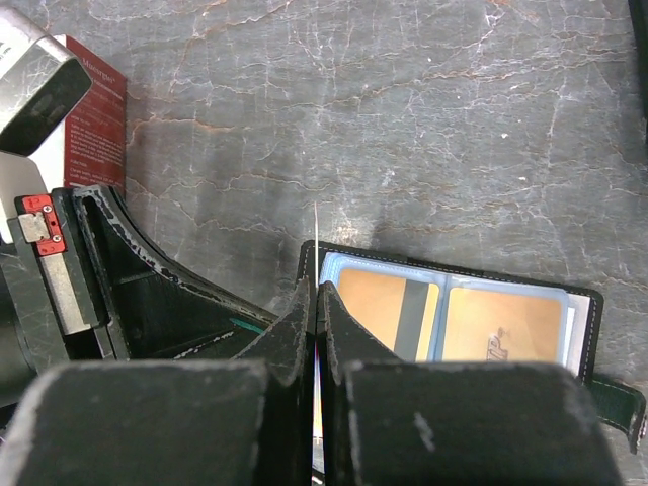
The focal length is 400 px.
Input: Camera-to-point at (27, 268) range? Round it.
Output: 5 inches
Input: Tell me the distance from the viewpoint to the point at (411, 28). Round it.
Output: 9 inches
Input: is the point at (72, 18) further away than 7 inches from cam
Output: Yes
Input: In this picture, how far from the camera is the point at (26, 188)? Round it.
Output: 5 inches
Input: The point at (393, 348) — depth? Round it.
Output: 9 inches
